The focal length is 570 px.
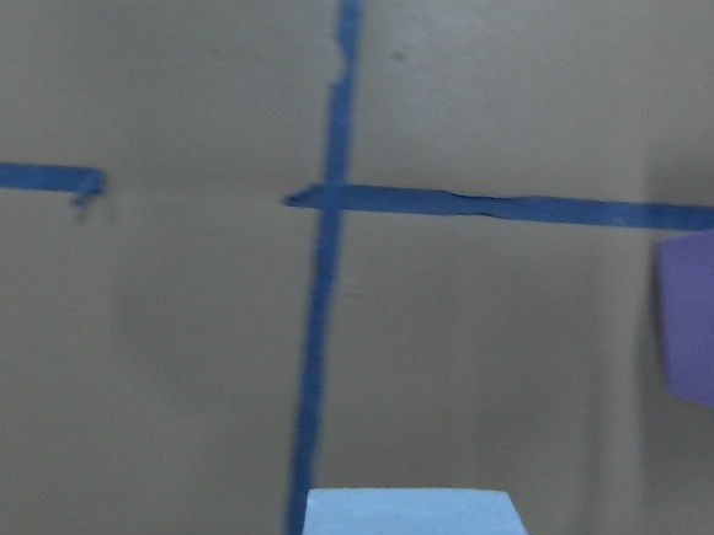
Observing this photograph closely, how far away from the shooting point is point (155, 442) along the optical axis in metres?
0.22

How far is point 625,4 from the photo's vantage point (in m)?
0.23

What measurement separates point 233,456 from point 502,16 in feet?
0.67

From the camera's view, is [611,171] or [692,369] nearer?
[692,369]

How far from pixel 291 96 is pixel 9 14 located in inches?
4.68

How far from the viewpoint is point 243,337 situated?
0.22 metres

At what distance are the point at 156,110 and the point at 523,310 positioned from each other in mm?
165

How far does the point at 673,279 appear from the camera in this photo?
211 millimetres

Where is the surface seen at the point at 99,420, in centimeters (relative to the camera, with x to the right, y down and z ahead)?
(-10.1, 6.0, 22.2)

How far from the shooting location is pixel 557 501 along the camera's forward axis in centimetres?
21.9

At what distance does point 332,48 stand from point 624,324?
157 mm

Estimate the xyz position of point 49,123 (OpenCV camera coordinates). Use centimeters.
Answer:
(-12.2, -5.7, 22.6)

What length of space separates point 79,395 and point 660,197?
0.791 ft

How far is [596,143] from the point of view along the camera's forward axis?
22.5cm

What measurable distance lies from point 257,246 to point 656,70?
17.3 cm

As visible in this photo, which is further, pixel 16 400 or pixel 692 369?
pixel 16 400

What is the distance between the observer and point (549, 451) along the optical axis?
0.722 feet

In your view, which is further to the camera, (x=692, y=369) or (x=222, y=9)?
(x=222, y=9)

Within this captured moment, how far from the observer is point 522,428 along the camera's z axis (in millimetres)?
220

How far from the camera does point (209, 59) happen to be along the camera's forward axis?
8.88 inches

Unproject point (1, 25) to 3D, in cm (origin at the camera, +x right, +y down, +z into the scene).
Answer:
(-14.2, -9.7, 22.8)
